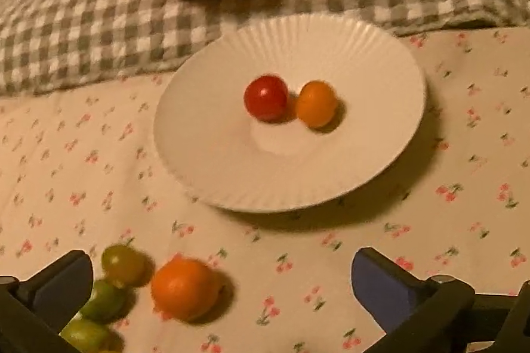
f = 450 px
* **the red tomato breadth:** 1.4 inches
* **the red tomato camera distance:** 13.9 inches
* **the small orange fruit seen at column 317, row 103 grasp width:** 1.3 inches
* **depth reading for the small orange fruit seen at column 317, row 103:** 12.9 inches
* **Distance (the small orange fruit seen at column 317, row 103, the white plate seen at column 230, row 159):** 3.1 inches
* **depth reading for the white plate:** 13.3 inches
